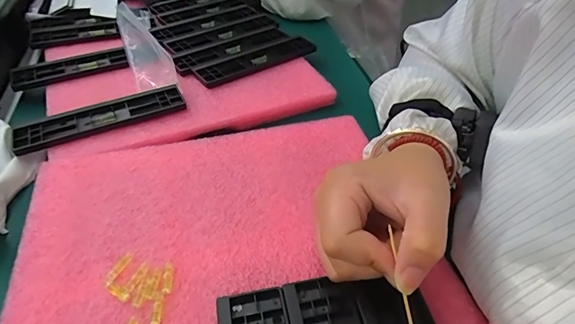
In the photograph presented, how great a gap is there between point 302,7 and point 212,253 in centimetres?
44.4

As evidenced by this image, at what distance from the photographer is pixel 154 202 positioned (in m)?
0.318

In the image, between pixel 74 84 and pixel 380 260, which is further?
pixel 74 84

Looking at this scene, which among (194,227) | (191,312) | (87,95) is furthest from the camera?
(87,95)

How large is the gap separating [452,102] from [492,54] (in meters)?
0.054

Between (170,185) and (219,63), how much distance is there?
7.81 inches

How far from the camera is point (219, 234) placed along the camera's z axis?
295 mm

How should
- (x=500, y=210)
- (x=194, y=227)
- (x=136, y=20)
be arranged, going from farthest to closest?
(x=136, y=20), (x=194, y=227), (x=500, y=210)

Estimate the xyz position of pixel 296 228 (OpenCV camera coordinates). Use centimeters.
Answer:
(0.7, 5.1, 30.0)

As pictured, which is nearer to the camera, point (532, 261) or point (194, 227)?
point (532, 261)

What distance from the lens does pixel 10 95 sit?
18.16 inches

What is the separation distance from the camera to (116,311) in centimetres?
25.1

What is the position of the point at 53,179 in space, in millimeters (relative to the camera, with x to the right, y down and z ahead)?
(-198, 15, 331)

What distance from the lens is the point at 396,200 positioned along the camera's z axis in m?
0.232

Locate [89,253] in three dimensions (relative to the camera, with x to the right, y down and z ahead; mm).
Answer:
(-143, 66, 282)

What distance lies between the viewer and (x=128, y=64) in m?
0.473

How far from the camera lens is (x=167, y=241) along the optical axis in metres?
0.290

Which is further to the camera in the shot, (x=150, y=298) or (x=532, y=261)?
(x=150, y=298)

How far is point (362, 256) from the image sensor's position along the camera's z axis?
214 millimetres

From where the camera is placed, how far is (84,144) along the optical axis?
1.200ft

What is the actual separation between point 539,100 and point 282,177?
197mm

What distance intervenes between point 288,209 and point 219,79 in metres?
0.202

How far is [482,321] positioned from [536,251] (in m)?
0.070
